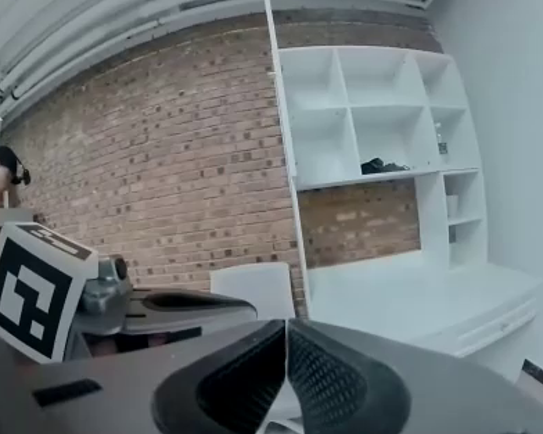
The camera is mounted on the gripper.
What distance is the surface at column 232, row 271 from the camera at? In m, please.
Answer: ~1.162 meters.
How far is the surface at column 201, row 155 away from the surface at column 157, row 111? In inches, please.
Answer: ~17.6 inches.
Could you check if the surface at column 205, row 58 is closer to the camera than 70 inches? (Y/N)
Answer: Y.
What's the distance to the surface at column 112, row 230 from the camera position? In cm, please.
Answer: ~122.8 centimeters.
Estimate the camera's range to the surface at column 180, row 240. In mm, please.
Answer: ~1204 millimeters.
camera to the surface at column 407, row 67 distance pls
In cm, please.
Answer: ~82.9 centimeters.
